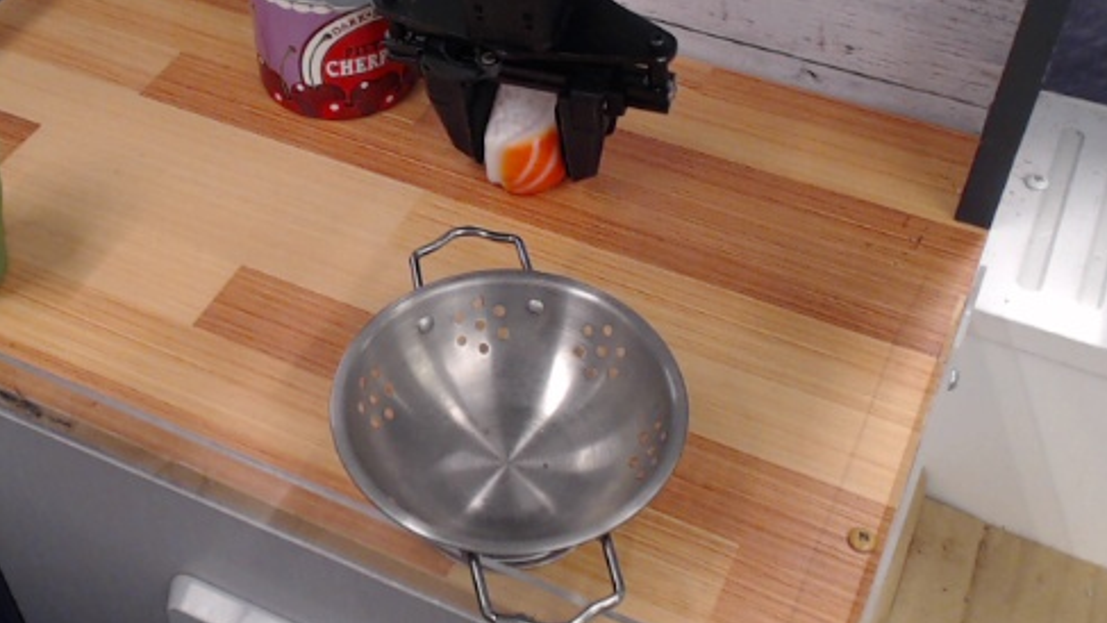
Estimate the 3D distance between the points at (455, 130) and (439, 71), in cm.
3.3
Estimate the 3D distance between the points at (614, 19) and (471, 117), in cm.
6.8
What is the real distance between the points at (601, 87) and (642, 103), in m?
0.02
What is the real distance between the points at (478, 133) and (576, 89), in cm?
6.0
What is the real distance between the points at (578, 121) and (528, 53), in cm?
3.1
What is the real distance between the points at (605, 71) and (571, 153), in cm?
3.9
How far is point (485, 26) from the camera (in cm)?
43.8
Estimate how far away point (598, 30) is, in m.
0.44
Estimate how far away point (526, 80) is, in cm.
46.4
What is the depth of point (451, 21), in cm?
45.1
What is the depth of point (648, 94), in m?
0.45
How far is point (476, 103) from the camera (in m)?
0.49
